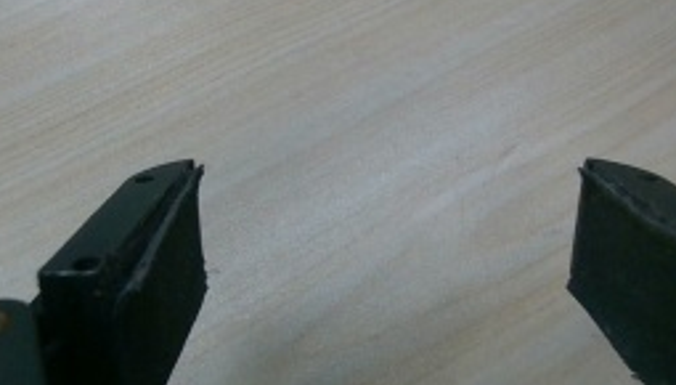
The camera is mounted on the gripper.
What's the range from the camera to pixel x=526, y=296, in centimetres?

13.0

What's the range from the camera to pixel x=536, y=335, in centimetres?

12.7

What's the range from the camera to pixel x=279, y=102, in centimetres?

15.3

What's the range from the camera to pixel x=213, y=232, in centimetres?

13.7

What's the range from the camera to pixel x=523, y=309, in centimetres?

12.9

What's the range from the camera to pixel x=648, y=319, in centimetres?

7.7

